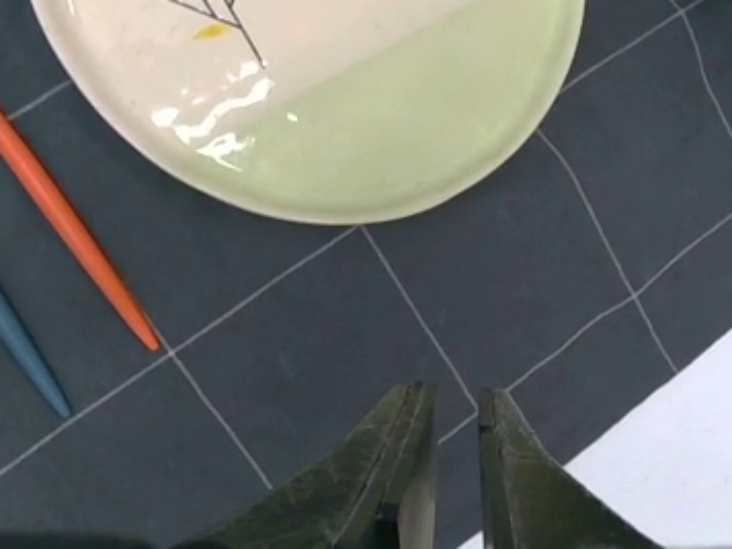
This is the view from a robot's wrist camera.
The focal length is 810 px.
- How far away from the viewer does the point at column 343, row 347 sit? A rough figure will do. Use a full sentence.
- The distance from the camera to the point at column 343, row 347 is 33 centimetres.
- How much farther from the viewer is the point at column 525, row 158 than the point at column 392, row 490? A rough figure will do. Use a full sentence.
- From the viewpoint, the point at column 525, row 158 is farther than the point at column 392, row 490 by approximately 24 centimetres.
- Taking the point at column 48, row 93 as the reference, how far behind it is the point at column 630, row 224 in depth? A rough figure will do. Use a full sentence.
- From the camera, the point at column 630, row 224 is more distant than the point at column 48, row 93 by 5 centimetres.
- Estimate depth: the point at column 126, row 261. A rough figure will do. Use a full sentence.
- Measured from the camera, the point at column 126, row 261 is 31 centimetres away.
